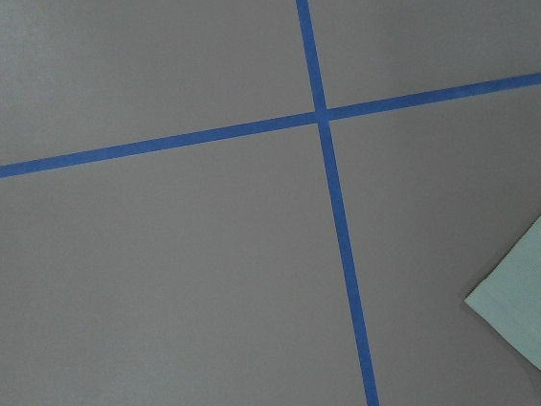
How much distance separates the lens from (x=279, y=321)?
0.377 m

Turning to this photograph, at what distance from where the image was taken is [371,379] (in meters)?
0.375

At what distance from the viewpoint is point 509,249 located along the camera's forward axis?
37.4 centimetres

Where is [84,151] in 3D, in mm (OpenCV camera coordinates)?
(-158, -44, 381)

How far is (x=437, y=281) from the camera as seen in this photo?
0.374 meters

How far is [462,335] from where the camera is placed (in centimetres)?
37.4

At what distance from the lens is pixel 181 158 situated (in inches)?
14.94

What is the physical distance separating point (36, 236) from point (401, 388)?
33.5 cm

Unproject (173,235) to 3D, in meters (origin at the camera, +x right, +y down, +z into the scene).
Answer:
(-0.082, 0.027, 0.379)

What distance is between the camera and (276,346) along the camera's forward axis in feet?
1.237

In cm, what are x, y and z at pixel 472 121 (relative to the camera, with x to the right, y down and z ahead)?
(17.1, -6.9, 37.4)

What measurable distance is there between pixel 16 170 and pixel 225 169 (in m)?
0.178

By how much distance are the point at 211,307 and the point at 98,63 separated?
0.753ft

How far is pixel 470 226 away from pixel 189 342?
0.257 meters

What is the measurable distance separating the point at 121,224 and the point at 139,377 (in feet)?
0.428

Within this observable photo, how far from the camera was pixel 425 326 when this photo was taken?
14.74 inches

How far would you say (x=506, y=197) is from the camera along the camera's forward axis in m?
0.373

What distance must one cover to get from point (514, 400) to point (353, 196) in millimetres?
219
